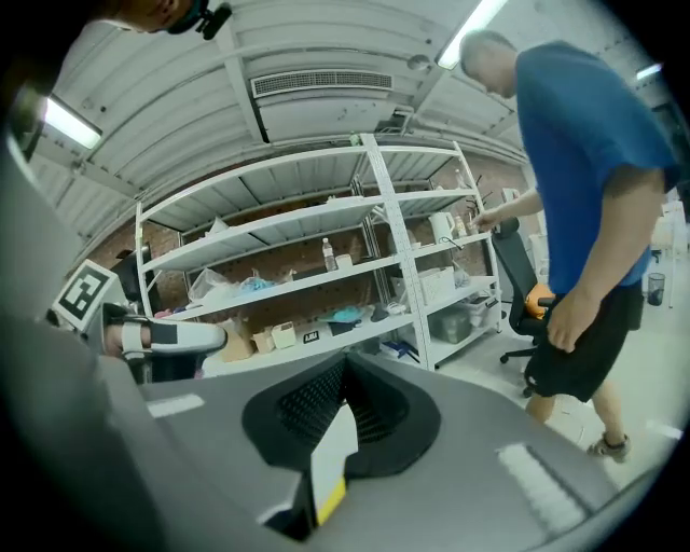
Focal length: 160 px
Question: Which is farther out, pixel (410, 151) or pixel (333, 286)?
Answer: Pixel (333, 286) is more distant.

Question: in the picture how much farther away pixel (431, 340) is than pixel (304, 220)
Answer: 0.23 meters more distance.

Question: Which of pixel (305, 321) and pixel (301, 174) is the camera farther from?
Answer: Pixel (305, 321), it's more distant.

